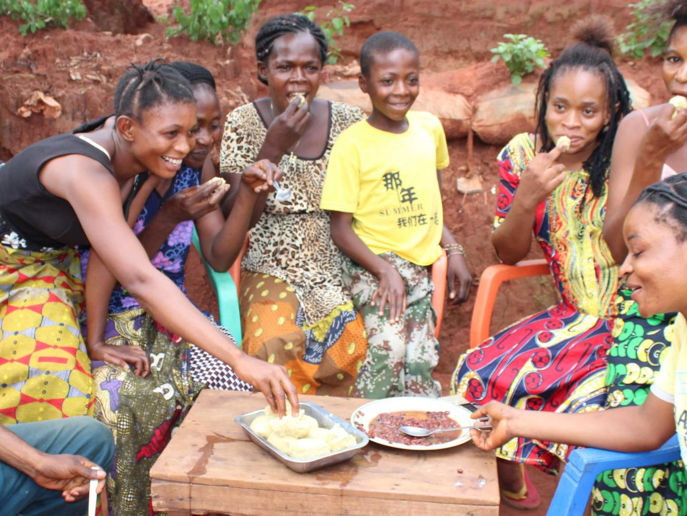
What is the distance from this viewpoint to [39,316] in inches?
117

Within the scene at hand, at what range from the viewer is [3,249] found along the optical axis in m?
2.97

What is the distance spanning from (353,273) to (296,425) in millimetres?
1419

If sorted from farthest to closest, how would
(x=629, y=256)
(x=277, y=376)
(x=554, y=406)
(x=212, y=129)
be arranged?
(x=212, y=129), (x=554, y=406), (x=277, y=376), (x=629, y=256)

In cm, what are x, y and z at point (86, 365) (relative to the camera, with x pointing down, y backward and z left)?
(40, -297, 95)

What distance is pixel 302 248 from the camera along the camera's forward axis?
365 cm

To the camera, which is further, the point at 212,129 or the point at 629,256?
the point at 212,129

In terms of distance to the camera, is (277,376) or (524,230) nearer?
(277,376)

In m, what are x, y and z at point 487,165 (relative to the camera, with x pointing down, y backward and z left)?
(-0.53, -4.96, -0.83)

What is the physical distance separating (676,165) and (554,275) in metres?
0.64

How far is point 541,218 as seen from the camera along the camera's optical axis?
3.38 m

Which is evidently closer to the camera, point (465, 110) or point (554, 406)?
point (554, 406)

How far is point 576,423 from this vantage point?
7.74ft

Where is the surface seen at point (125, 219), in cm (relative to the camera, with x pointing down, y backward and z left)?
(-14, -294, 79)

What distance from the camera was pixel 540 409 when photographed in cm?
300

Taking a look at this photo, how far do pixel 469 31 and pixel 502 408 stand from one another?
363cm

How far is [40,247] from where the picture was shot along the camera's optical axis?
3.00 m

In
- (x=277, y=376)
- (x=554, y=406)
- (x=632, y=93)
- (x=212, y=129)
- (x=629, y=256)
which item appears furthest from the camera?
(x=632, y=93)

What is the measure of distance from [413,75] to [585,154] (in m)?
0.78

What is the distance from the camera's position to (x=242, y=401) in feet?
9.02

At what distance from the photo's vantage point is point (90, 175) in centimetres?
270

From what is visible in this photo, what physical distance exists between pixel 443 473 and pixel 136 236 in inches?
57.7

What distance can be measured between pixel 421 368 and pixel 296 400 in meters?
1.12
